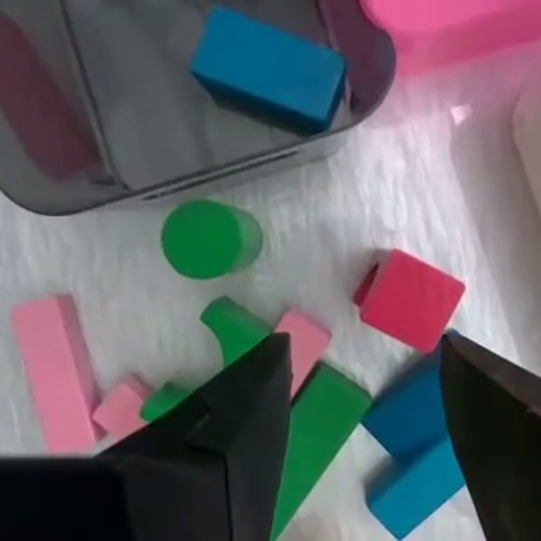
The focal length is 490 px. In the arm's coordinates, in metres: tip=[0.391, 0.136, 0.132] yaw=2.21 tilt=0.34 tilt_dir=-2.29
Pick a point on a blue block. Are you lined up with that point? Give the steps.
Blue block: at (269, 68)
Where the gripper would land: (365, 316)
Error right in the image: about -0.040 m
Error up in the image: about 0.101 m
Image right, in the arm's axes = (cos(yaw), sin(yaw)) = (cos(2.21), sin(2.21)) = (-0.597, 0.803)
Image up, in the arm's axes = (-sin(yaw), cos(yaw)) = (-0.803, -0.597)
Move = error right * image right + error up * image up = -0.040 * (-0.597, 0.803) + 0.101 * (-0.803, -0.597) = (-0.057, -0.092) m
Goal = tip + move = (0.391, 0.136) + (-0.057, -0.092) = (0.334, 0.044) m
Distance to move = sqrt((-0.057)^2 + (-0.092)^2) = 0.108 m
Lined up (within 0.02 m)? 0.108 >= 0.02, so no
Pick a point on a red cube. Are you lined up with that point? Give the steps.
Red cube: at (412, 298)
Where the gripper would land: (365, 316)
Error right in the image: about 0.018 m
Error up in the image: about 0.007 m
Image right, in the arm's axes = (cos(yaw), sin(yaw)) = (cos(2.21), sin(2.21)) = (-0.597, 0.803)
Image up, in the arm's axes = (-sin(yaw), cos(yaw)) = (-0.803, -0.597)
Move = error right * image right + error up * image up = 0.018 * (-0.597, 0.803) + 0.007 * (-0.803, -0.597) = (-0.016, 0.010) m
Goal = tip + move = (0.391, 0.136) + (-0.016, 0.010) = (0.375, 0.146) m
Distance to move = sqrt((-0.016)^2 + 0.010^2) = 0.019 m
Lined up (within 0.02 m)? 0.019 < 0.02, so yes
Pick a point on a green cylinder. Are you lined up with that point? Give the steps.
Green cylinder: at (209, 238)
Where the gripper would land: (365, 316)
Error right in the image: about -0.057 m
Error up in the image: about 0.029 m
Image right, in the arm's axes = (cos(yaw), sin(yaw)) = (cos(2.21), sin(2.21)) = (-0.597, 0.803)
Image up, in the arm's axes = (-sin(yaw), cos(yaw)) = (-0.803, -0.597)
Move = error right * image right + error up * image up = -0.057 * (-0.597, 0.803) + 0.029 * (-0.803, -0.597) = (0.011, -0.063) m
Goal = tip + move = (0.391, 0.136) + (0.011, -0.063) = (0.402, 0.073) m
Distance to move = sqrt(0.011^2 + (-0.063)^2) = 0.064 m
Lined up (within 0.02 m)? 0.064 >= 0.02, so no
